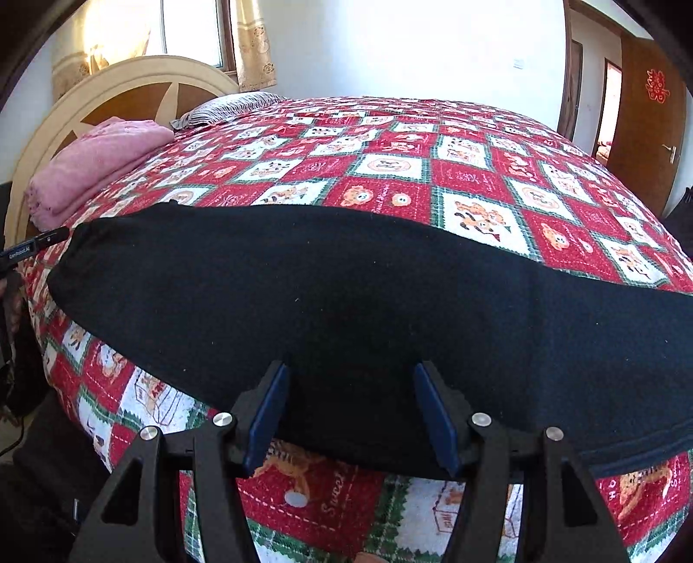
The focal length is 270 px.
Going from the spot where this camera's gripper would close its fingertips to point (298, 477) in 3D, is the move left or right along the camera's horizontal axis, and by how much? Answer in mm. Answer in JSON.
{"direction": "left", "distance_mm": 24}

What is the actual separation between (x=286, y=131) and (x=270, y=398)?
0.582m

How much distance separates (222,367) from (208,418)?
30mm

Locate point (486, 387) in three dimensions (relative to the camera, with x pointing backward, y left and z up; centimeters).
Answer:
(-10.7, -6.3, -4.1)

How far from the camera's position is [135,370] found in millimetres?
136

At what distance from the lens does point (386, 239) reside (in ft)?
0.549

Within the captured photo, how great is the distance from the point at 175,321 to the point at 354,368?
117mm

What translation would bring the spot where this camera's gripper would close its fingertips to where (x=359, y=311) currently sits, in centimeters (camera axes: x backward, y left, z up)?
(-0.9, -0.4, 3.0)

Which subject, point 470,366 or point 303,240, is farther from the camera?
point 303,240

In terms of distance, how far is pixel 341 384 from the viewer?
0.117 meters

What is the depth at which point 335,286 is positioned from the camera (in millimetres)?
149

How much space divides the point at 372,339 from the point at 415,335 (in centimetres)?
2.1

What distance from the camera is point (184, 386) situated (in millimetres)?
123

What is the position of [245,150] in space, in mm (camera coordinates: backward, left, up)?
(-415, 194, 275)

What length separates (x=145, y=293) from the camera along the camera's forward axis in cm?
16.2

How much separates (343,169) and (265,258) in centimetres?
18.3

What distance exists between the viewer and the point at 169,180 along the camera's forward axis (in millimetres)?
354

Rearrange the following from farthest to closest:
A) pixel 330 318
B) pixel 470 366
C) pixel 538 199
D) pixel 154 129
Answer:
pixel 154 129, pixel 538 199, pixel 330 318, pixel 470 366

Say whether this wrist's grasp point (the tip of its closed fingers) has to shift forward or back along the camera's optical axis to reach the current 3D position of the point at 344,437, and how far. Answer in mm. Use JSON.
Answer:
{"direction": "back", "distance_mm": 26}

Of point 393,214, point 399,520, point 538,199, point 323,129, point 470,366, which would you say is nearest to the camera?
point 399,520

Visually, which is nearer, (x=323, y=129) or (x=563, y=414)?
(x=563, y=414)

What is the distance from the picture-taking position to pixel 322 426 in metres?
0.107

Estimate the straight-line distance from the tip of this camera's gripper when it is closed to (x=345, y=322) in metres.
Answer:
0.025

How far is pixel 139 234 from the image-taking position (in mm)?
212

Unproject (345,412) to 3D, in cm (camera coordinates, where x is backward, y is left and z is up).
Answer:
(-10.9, 0.2, -5.0)

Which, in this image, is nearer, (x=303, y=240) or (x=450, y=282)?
(x=450, y=282)

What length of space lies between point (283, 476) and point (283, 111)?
106.7 centimetres
